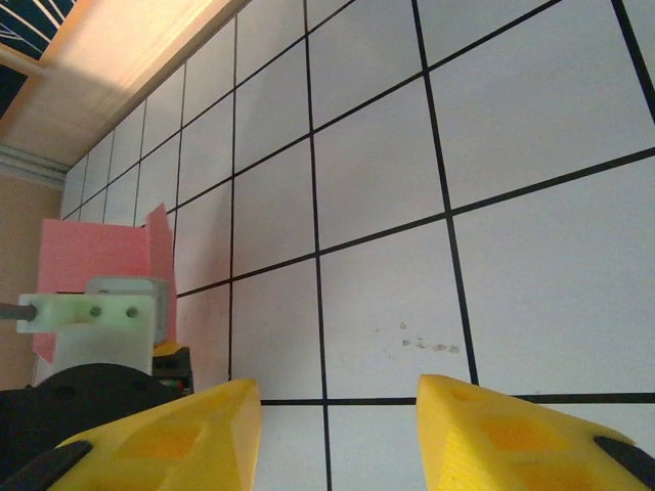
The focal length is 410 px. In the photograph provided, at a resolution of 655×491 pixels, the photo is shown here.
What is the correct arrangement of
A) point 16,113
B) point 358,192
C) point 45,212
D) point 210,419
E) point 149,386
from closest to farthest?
1. point 210,419
2. point 149,386
3. point 358,192
4. point 16,113
5. point 45,212

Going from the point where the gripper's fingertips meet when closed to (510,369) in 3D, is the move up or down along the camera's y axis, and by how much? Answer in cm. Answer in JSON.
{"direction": "down", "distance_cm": 2.3}

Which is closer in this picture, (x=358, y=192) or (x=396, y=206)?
(x=396, y=206)

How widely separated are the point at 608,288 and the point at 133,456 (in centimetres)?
18.9

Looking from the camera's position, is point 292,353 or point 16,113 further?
point 16,113

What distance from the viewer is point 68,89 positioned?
588mm

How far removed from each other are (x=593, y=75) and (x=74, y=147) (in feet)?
2.603

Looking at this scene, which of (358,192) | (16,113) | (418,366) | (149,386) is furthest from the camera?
(16,113)

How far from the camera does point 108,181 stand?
591 mm

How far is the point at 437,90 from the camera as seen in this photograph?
25.2cm

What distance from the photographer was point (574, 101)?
0.651ft

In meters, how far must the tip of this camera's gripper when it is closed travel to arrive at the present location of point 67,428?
0.104

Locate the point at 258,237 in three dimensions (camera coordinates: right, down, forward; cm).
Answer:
(-5.7, -1.0, 33.8)

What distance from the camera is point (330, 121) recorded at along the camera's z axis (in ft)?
1.017

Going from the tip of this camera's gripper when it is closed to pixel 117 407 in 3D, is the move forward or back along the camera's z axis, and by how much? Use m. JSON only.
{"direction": "forward", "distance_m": 0.060}

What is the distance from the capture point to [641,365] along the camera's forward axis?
0.531 feet

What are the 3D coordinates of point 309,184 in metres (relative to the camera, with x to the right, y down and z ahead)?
(-0.013, -0.050, 0.310)

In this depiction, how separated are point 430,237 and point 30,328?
22.2 centimetres

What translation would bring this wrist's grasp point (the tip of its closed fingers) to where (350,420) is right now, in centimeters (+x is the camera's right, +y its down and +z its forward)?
(1.2, 7.0, 15.2)

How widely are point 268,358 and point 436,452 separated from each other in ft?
0.780

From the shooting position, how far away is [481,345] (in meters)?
0.204

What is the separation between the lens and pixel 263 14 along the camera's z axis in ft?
1.323

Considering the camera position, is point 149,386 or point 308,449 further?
point 308,449

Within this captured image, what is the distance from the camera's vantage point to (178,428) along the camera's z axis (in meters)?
0.070

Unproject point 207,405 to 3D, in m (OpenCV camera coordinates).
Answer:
(-0.023, 0.029, 0.076)

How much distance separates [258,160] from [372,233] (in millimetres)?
150

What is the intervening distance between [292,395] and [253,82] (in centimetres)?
29.0
